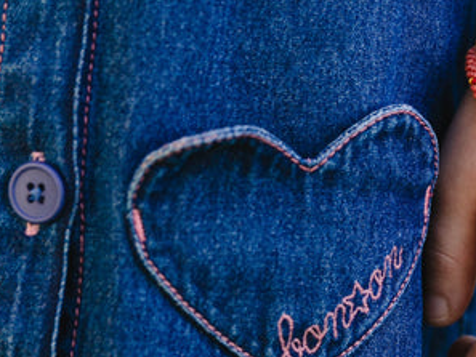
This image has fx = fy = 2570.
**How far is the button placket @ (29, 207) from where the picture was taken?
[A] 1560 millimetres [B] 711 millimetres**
B

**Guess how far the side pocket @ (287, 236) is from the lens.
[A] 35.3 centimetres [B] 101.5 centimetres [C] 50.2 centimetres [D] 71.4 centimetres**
D

